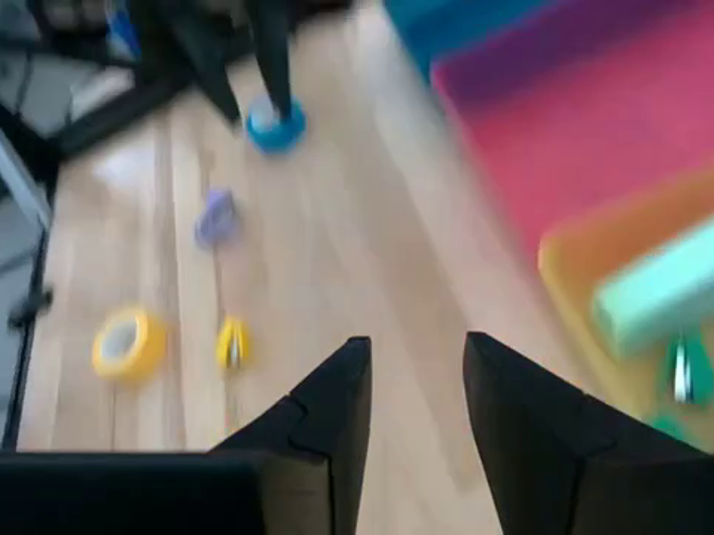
Give me the range from the camera to the surface at 619,287.
254mm
I'd like the distance from the camera to the pale green stapler near 710,271.
227mm
How far away from the viewer does the surface at 683,287 sit?
233mm
How far from the camera would you say the surface at 290,434 is?
61mm
The surface at 121,332 or the surface at 510,376: which one is nearer the camera?
the surface at 510,376
